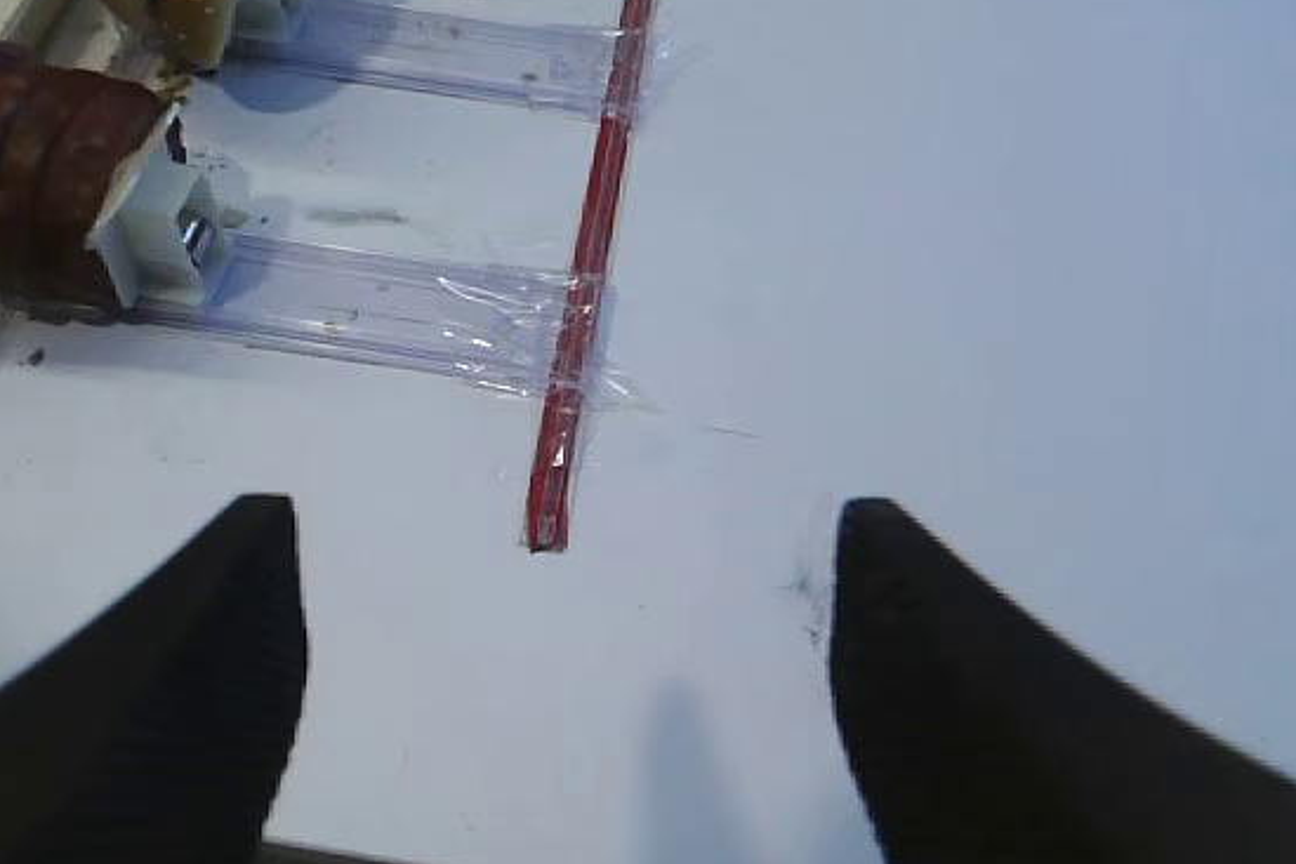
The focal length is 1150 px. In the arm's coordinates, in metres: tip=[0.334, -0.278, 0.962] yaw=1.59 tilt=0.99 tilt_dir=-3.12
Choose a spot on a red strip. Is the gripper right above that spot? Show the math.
Red strip: at (611, 140)
Going straight down, the gripper lands at: (560, 852)
Error right in the image ≈ 0.015 m
Error up in the image ≈ 0.214 m
Image right, in the arm's axes = (cos(yaw), sin(yaw)) = (cos(1.59), sin(1.59)) = (-0.019, 1.000)
Image up, in the arm's axes = (-sin(yaw), cos(yaw)) = (-1.000, -0.019)
Move = error right × image right + error up × image up = 0.015 × (-0.019, 1.000) + 0.214 × (-1.000, -0.019) = (-0.214, 0.011) m
Goal = tip + move = (0.334, -0.278) + (-0.214, 0.011) = (0.120, -0.267) m
Length of the move = √((-0.214)² + 0.011²) = 0.214 m
Lined up (within 0.02 m)? 0.214 ≥ 0.02, so no
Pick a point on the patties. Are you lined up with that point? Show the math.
Patties: at (12, 173)
Going straight down, the gripper lands at: (560, 852)
Error right in the image ≈ -0.139 m
Error up in the image ≈ 0.146 m
Image right, in the arm's axes = (cos(yaw), sin(yaw)) = (cos(1.59), sin(1.59)) = (-0.019, 1.000)
Image up, in the arm's axes = (-sin(yaw), cos(yaw)) = (-1.000, -0.019)
Move = error right × image right + error up × image up = -0.139 × (-0.019, 1.000) + 0.146 × (-1.000, -0.019) = (-0.143, -0.142) m
Goal = tip + move = (0.334, -0.278) + (-0.143, -0.142) = (0.191, -0.420) m
Length of the move = √((-0.143)² + (-0.142)²) = 0.202 m
Lined up (within 0.02 m)? 0.202 ≥ 0.02, so no
